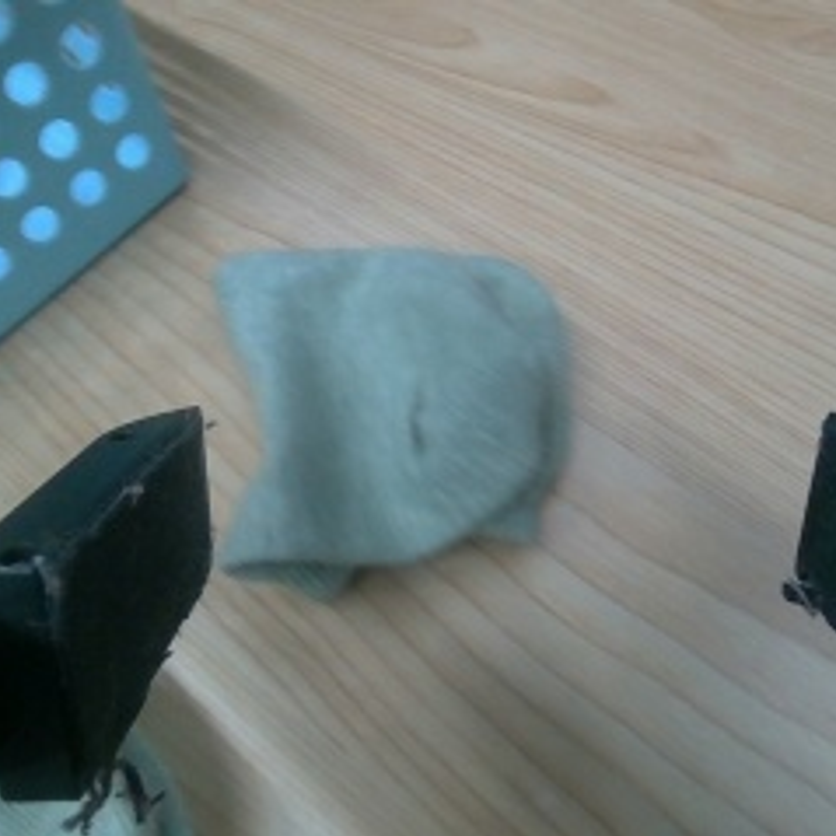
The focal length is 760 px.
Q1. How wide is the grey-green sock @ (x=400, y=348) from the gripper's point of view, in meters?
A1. Best guess: 0.070 m.

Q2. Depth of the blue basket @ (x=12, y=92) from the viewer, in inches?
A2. Somewhere near 6.3 in.

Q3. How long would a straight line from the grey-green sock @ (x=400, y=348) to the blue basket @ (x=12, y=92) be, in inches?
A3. Close to 3.9 in.

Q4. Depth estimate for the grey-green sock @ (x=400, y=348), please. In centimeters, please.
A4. I'd say 17.9 cm.

